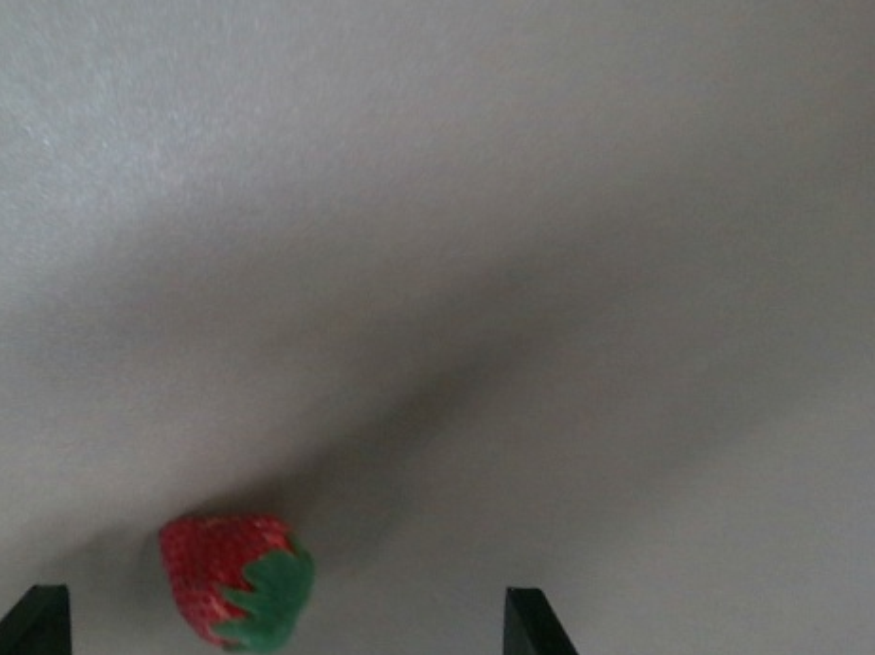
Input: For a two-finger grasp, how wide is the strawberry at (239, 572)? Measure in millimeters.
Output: 33 mm
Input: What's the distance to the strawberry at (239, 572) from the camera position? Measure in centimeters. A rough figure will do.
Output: 16 cm
